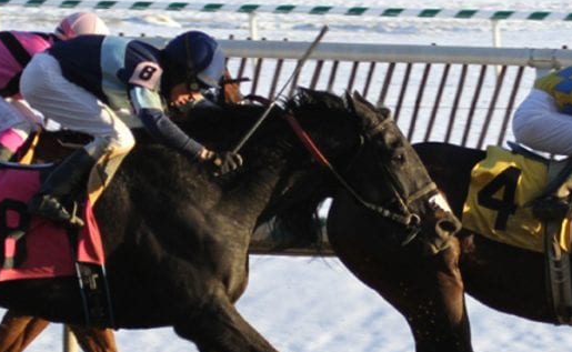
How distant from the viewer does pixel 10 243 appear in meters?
12.5

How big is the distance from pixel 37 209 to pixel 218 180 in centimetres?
72

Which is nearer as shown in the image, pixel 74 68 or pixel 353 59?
pixel 74 68

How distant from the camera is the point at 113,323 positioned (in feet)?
42.1

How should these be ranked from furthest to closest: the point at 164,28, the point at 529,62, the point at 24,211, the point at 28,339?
the point at 164,28 → the point at 529,62 → the point at 28,339 → the point at 24,211

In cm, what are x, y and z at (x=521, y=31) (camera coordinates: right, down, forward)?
(239, -146, 3825)

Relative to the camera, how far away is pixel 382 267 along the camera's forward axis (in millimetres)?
14360

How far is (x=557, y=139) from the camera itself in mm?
14571

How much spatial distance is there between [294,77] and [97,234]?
4.47 ft

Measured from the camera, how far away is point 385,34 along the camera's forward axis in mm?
37075

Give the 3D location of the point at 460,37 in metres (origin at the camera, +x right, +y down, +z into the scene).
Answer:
(1.70, -1.35, 36.74)

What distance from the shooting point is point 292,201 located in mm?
13181

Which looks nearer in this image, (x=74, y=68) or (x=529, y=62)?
(x=74, y=68)

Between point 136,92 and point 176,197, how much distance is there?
0.40 m

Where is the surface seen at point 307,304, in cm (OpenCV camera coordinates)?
(12, 71, 2070)

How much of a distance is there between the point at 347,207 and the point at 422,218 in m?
1.52

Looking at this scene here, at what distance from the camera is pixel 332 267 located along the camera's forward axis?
2134 cm

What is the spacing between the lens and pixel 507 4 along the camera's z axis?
4266cm

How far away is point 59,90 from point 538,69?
8.29 metres

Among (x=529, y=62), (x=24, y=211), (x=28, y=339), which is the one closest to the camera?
(x=24, y=211)

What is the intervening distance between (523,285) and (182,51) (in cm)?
230

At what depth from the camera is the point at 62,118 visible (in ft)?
43.3
